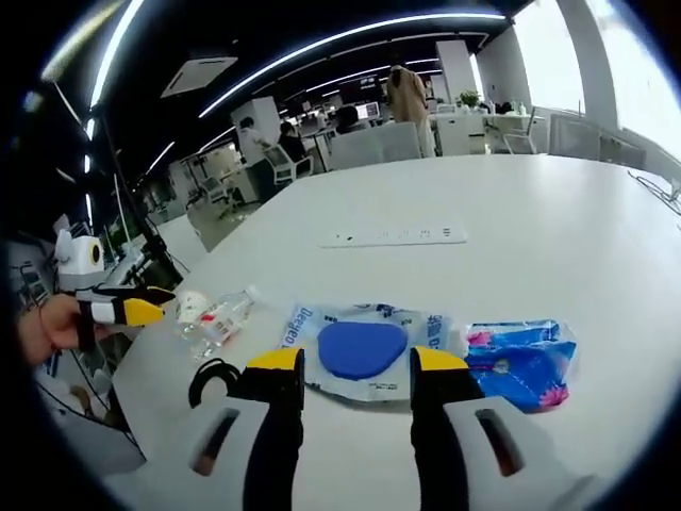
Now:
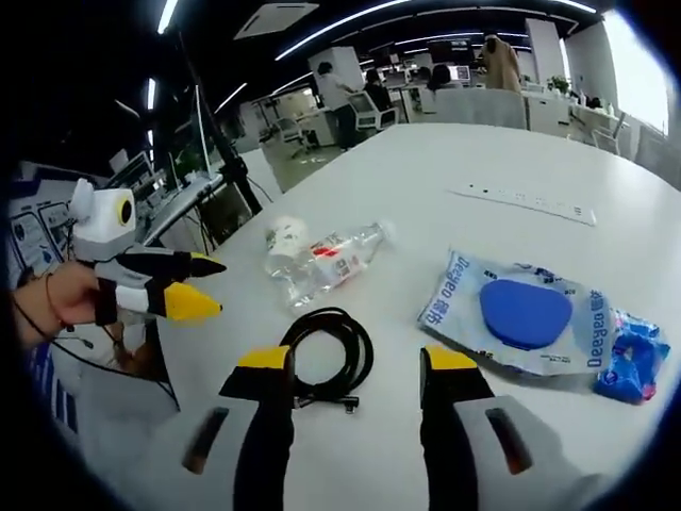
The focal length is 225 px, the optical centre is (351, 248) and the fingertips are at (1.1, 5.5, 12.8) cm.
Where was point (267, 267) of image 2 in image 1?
[177, 332]
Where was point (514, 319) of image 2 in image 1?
[346, 355]
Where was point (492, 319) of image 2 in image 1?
[325, 357]
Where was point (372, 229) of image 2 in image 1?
[243, 295]
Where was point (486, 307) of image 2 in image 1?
[322, 347]
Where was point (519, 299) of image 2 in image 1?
[353, 337]
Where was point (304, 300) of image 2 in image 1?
[202, 355]
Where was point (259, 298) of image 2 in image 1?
[174, 356]
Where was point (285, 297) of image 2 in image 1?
[190, 353]
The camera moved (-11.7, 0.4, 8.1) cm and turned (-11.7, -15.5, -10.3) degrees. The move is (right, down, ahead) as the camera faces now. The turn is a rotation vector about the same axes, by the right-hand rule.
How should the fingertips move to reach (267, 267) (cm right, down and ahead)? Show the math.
Match in image 1: (177, 332)
Lens distortion: too large to triangulate
Depth by eye ~ 31.5 cm
Right of the camera ~ -12.5 cm
Down from the camera ~ 2.8 cm
Offset = (right, down, depth) - fingertips = (-12.5, 2.8, 31.5) - (1.1, 5.5, 12.8) = (-13.6, -2.7, 18.7) cm
Between the fingers? no
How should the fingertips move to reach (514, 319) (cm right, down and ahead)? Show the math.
Match in image 1: (346, 355)
Lens distortion: too large to triangulate
Depth by eye ~ 16.7 cm
Right of the camera ~ 15.7 cm
Down from the camera ~ 6.9 cm
Offset = (right, down, depth) - fingertips = (15.7, 6.9, 16.7) - (1.1, 5.5, 12.8) = (14.6, 1.4, 3.9) cm
Between the fingers? no
